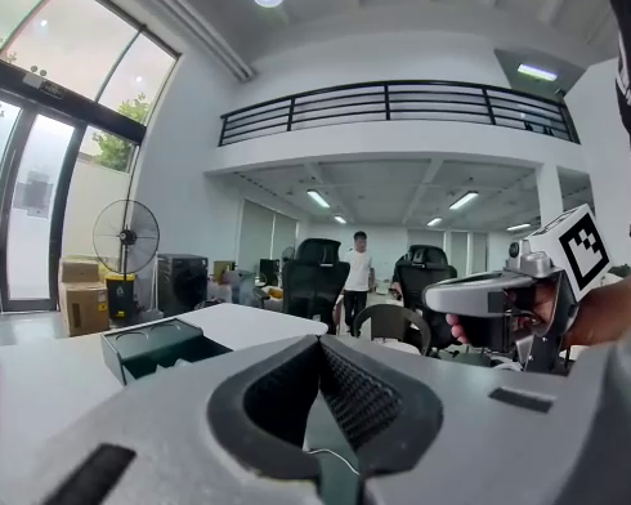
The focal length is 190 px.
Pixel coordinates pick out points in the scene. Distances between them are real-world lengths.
Q: How far is the point at (260,128) from the point at (338,159)?
A: Close to 1.70 meters.
Q: What is the depth value of the point at (187,83)?
A: It's roughly 2.42 meters from the lens.
Q: depth of the point at (260,128)
A: 3.08 meters.
Q: How far off is the point at (240,164) from the point at (330,227)?
A: Around 4.37 meters.
Q: Give me the difference in range between the point at (240,164) and the point at (335,285), the first being farther.
A: 1.65 meters.
Q: Is the point at (224,233) or is the point at (338,159) the farther one from the camera?
A: The point at (224,233) lies farther out.
Q: What depth would a depth sensor at the camera report for the point at (330,227)?
A: 6.93 meters or so.
Q: Find the distance between the point at (187,83) and the point at (335,285).
A: Just about 4.26 meters.
